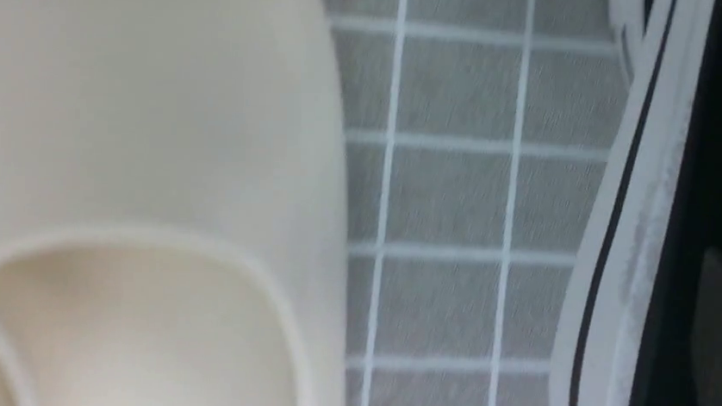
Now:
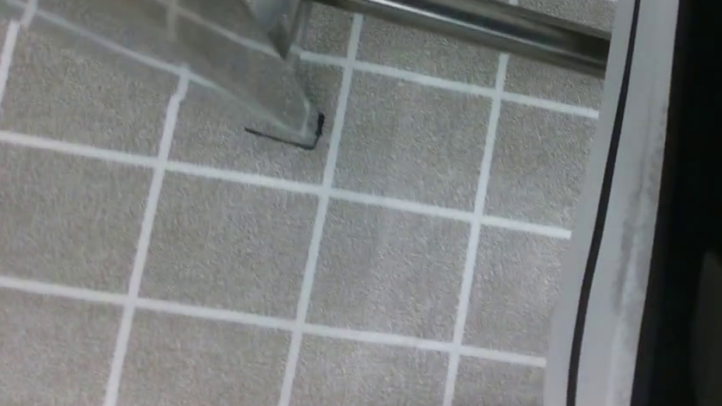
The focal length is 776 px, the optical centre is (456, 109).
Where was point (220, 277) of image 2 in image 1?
out of view
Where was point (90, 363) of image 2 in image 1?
out of view
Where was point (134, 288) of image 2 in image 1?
out of view
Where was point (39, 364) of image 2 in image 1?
out of view
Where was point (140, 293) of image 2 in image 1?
out of view
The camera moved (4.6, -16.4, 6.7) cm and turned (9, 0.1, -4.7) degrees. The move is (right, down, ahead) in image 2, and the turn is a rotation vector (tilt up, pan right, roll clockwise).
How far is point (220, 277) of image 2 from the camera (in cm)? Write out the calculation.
Same point in image 1: out of view, so can't triangulate
Estimated depth ≈ 23.4 cm
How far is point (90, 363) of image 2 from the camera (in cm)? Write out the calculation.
Same point in image 1: out of view, so can't triangulate
Estimated depth ≈ 22.5 cm
